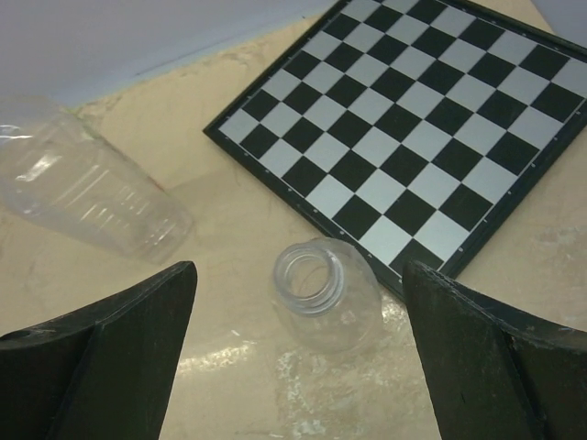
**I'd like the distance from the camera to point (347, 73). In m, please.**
0.411 m

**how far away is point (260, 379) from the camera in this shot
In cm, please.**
33.8 cm

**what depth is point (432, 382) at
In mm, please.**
115 mm

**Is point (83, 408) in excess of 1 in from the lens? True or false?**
true

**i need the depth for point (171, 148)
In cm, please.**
45.6 cm

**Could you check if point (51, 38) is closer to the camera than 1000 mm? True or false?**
true

